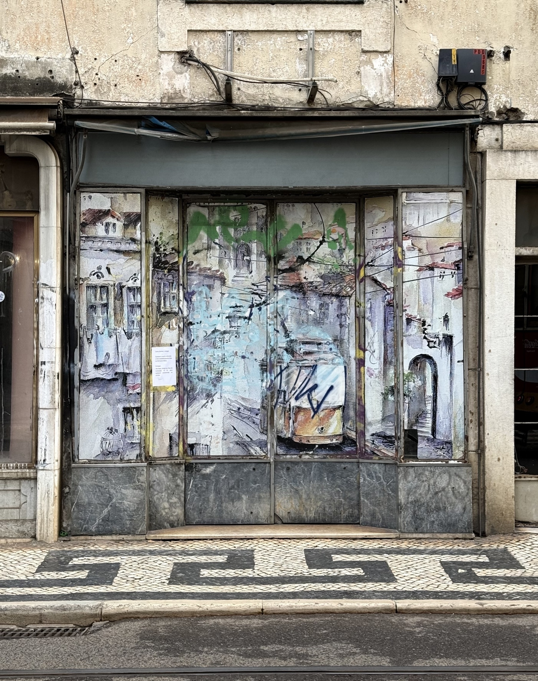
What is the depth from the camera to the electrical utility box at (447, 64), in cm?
847.7
